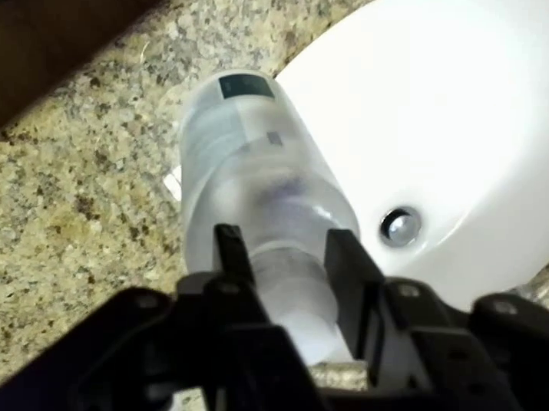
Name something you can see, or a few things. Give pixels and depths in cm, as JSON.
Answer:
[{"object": "bottle", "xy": [258, 159], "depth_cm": 19.5}]

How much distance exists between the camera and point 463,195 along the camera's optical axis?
581 mm

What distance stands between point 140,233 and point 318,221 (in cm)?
34.0

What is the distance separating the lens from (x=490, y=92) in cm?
54.3

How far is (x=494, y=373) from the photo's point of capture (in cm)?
10.0

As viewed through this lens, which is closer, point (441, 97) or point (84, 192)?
point (84, 192)

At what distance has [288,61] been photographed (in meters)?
0.48

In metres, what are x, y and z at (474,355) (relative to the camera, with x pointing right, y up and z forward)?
(0.034, -0.026, 0.104)

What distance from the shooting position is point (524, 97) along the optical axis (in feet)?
1.82

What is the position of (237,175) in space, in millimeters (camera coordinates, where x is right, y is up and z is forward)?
(-13, 10, 191)

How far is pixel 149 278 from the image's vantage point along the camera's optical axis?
1.671 feet

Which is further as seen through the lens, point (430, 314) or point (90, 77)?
point (90, 77)

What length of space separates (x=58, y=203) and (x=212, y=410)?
0.39 meters

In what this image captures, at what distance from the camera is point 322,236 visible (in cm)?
17.7

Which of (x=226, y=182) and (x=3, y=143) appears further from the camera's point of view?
(x=3, y=143)

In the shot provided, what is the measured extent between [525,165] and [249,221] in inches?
18.88

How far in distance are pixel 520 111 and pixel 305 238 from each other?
45.2 cm

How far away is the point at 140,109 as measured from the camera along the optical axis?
0.46 metres
